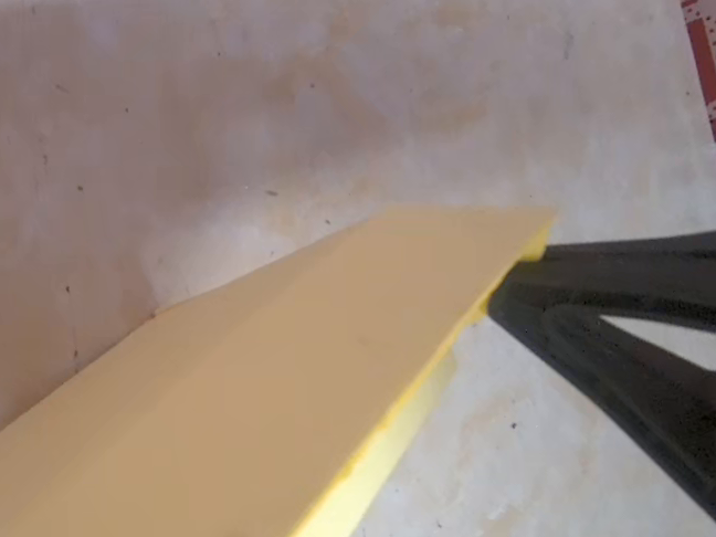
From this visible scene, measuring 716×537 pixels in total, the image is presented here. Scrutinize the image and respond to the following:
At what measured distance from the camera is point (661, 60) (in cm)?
65.7

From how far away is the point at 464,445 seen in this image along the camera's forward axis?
39.8cm

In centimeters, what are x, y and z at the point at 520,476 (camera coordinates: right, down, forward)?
(8.0, 10.5, 43.2)

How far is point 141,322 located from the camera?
10.31 inches

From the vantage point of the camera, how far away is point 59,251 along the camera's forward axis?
240mm

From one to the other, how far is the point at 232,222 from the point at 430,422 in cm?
14.2

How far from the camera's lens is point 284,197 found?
0.329 m

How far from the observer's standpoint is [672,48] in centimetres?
67.4

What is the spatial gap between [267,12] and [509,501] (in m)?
0.260

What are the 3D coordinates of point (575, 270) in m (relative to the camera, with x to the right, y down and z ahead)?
(0.047, 0.001, 0.199)

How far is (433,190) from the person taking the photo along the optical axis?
16.24 inches

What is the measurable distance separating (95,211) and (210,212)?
0.053 meters

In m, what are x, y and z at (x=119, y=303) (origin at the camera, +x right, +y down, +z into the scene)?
(-0.084, 0.011, 0.255)

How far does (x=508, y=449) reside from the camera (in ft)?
1.402

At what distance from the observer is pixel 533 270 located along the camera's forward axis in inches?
7.91
